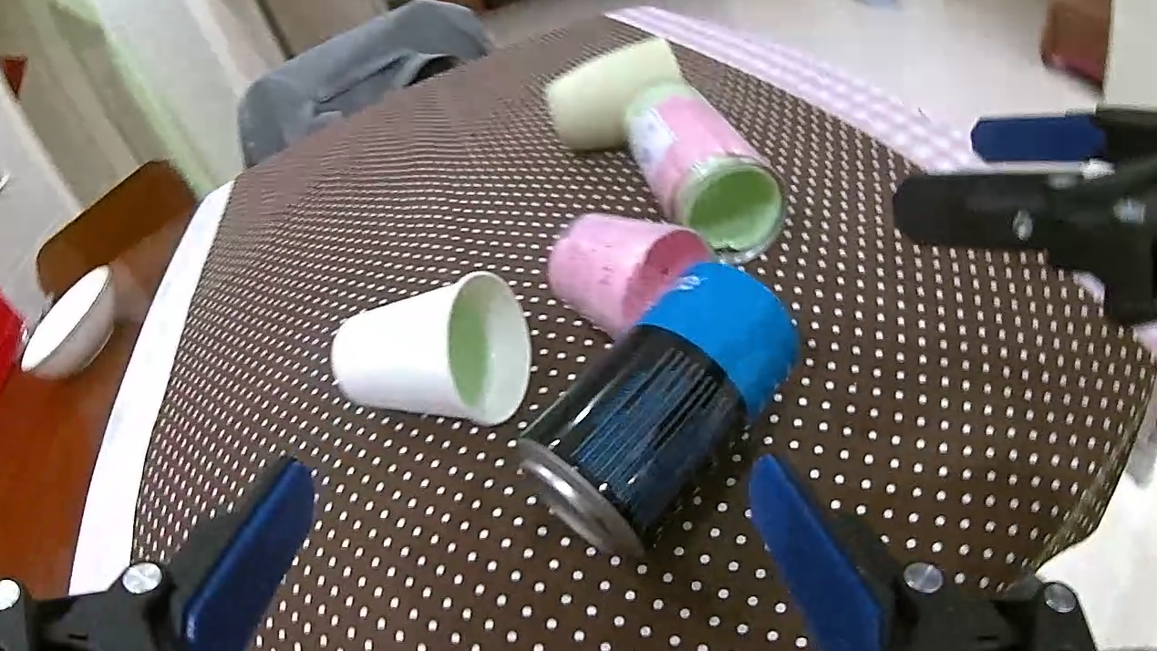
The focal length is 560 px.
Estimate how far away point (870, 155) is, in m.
0.336
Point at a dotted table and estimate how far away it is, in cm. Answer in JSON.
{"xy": [432, 605], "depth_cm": 21.5}
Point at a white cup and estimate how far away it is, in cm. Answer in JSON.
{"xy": [432, 354], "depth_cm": 24.4}
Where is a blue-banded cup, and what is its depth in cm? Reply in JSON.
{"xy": [662, 406], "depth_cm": 18.8}
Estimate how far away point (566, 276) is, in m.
0.286
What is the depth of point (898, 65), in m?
1.809
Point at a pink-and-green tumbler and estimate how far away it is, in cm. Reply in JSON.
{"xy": [707, 169], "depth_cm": 27.7}
